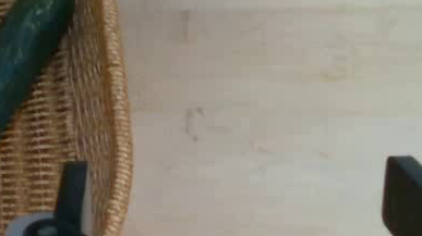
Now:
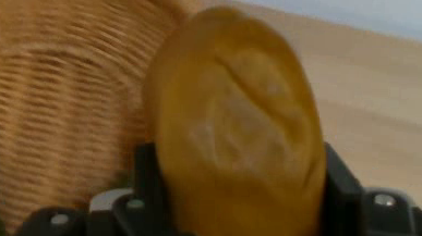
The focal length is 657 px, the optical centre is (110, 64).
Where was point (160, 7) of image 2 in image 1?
out of view
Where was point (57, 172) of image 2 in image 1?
out of view
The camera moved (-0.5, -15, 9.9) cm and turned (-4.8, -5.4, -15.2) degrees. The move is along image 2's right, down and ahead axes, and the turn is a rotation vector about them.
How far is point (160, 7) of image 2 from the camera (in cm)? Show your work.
Same point in image 1: out of view, so can't triangulate
Estimated depth: about 33.2 cm
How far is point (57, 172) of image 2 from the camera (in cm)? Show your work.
Same point in image 1: out of view, so can't triangulate
Estimated depth: about 37.0 cm
